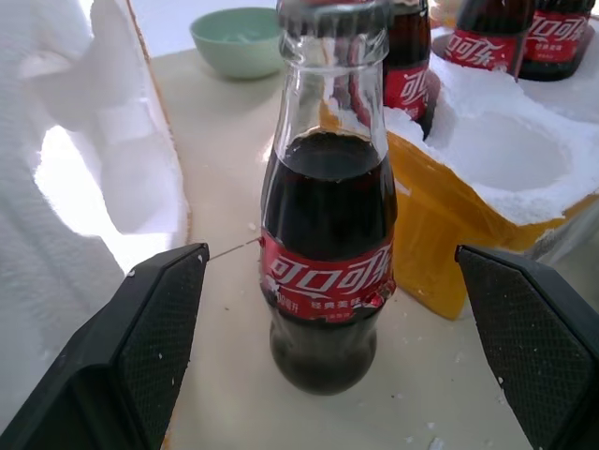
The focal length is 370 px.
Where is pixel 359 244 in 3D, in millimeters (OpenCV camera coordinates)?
(21, 6, 128)

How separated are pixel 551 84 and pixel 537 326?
288 millimetres

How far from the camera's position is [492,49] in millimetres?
231

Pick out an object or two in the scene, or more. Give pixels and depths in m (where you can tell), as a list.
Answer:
- cola bottle (328, 254): 0.128 m
- crate (488, 177)
- pale table (225, 376): 0.202 m
- green bowl (238, 39)
- taped box (65, 187)

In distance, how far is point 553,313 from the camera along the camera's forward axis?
0.065 m

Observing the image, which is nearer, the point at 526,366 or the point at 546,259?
the point at 526,366

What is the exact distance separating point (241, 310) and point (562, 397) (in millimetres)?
188

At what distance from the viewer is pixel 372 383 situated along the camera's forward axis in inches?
7.76

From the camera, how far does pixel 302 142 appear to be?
0.118m

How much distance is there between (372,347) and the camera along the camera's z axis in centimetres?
20.3

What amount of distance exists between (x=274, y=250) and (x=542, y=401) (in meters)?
0.090

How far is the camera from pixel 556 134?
0.608ft

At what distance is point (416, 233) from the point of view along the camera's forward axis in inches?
7.49

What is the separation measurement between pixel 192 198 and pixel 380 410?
209mm

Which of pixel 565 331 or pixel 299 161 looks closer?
pixel 565 331

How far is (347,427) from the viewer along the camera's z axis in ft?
0.598

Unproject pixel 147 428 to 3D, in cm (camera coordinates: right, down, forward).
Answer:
(-2.6, 3.5, 6.4)

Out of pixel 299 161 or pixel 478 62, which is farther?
pixel 478 62
